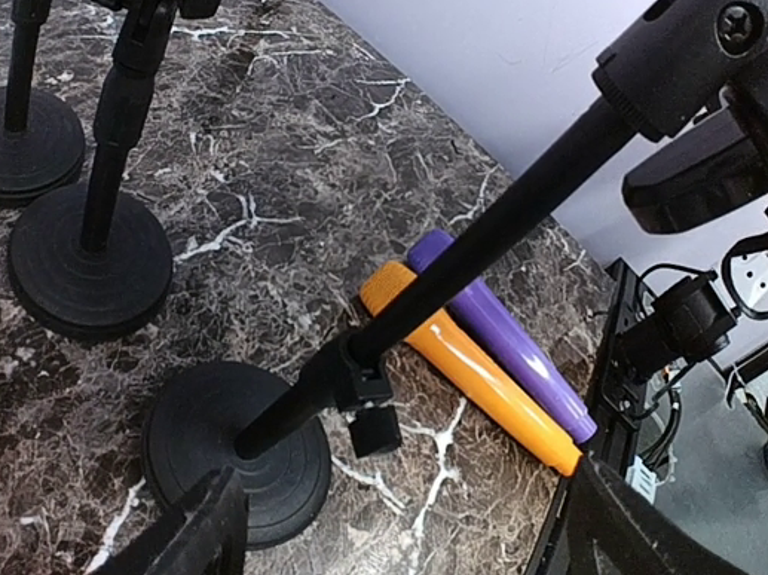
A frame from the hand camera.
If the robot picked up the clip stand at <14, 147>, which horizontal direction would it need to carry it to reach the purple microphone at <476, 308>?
Right.

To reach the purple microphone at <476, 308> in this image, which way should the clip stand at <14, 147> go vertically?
Down.

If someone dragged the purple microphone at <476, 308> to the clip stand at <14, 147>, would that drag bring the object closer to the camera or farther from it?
Closer.

